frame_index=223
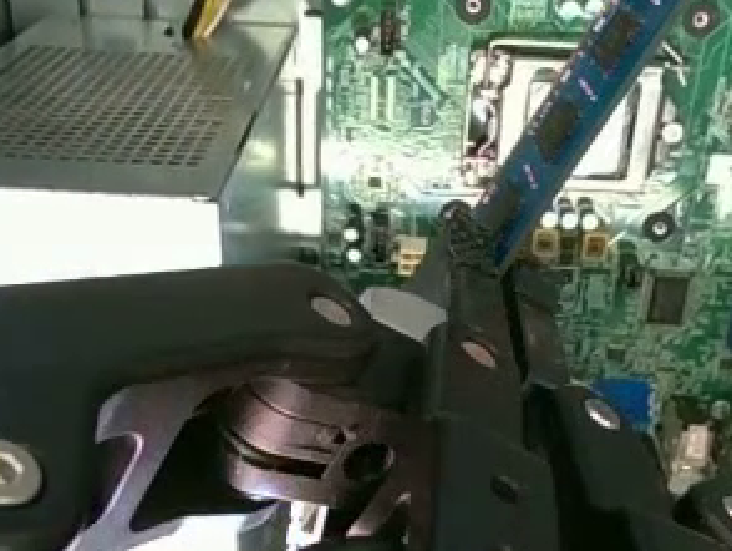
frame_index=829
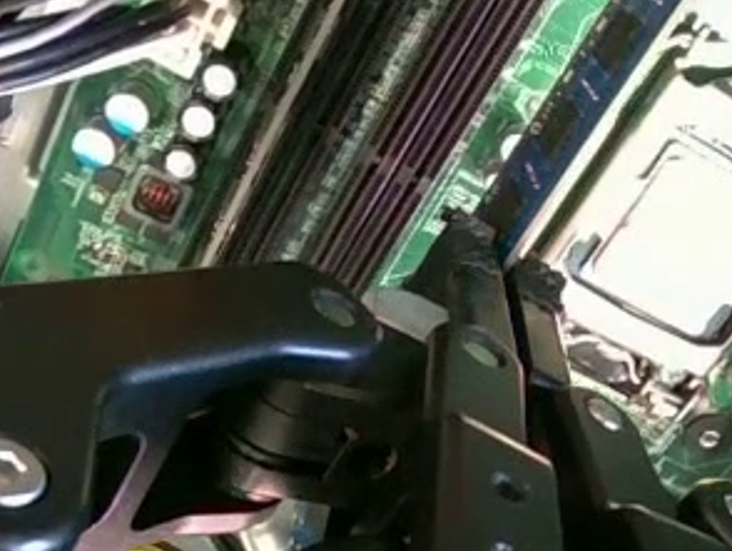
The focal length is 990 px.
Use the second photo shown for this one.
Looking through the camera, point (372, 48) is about 18 centimeters away.
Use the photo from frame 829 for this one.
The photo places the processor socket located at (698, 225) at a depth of 19 centimeters.
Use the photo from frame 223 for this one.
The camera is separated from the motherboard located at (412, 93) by 34 centimeters.
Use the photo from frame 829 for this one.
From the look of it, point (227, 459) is 11 centimeters from the camera.
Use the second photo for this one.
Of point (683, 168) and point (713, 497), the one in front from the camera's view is point (713, 497).
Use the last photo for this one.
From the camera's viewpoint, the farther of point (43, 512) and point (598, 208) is point (598, 208).
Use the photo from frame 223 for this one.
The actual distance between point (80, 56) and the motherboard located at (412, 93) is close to 11 centimeters.
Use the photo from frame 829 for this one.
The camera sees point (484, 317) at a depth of 13 centimeters.
